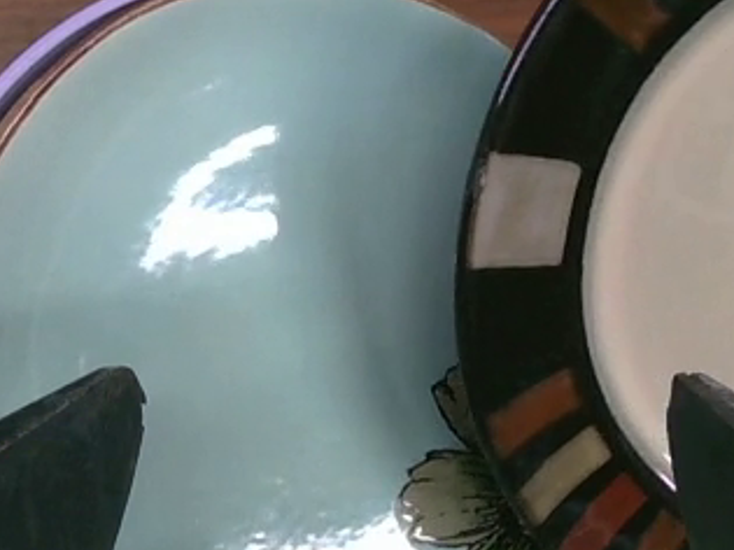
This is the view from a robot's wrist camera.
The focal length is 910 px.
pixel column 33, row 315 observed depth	19.5 centimetres
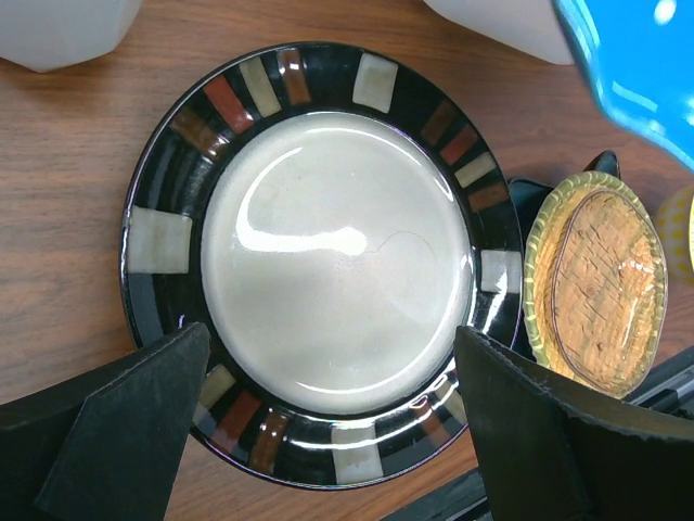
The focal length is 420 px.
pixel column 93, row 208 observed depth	19.3 centimetres
